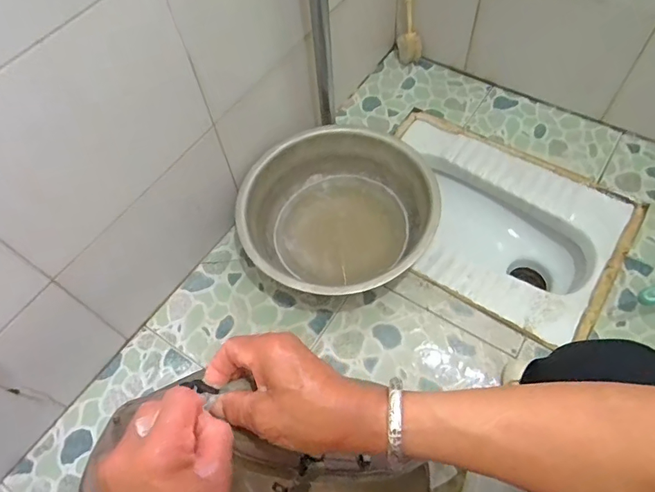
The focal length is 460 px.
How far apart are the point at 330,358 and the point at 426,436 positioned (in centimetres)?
53.0

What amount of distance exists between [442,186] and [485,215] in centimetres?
11.7

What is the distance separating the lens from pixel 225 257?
88.9cm

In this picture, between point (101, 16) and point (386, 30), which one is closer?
point (101, 16)

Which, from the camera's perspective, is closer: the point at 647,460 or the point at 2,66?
the point at 647,460

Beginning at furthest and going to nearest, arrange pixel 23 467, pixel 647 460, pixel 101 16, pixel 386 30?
pixel 386 30
pixel 23 467
pixel 101 16
pixel 647 460

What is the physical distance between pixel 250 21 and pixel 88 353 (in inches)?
23.59

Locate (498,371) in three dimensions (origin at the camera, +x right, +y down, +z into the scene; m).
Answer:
(0.283, 0.208, 0.758)

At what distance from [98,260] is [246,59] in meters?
0.391

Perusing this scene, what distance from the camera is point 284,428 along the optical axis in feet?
0.912

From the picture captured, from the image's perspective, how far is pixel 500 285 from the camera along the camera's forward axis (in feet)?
2.751

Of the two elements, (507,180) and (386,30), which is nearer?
(507,180)

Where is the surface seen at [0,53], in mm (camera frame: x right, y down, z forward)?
(-318, -186, 444)

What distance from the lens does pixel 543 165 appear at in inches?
38.83

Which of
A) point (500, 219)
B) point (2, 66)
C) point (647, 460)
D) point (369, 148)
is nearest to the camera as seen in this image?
point (647, 460)

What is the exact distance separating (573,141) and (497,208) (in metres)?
0.220

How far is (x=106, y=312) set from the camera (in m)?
0.732

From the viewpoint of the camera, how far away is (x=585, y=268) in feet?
3.002

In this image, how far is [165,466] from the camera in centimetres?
24.7

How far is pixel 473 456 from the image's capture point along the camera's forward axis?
0.265 metres

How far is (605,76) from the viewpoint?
101.8 centimetres

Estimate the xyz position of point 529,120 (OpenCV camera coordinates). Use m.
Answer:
(0.460, -0.287, 1.044)

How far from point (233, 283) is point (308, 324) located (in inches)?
6.48
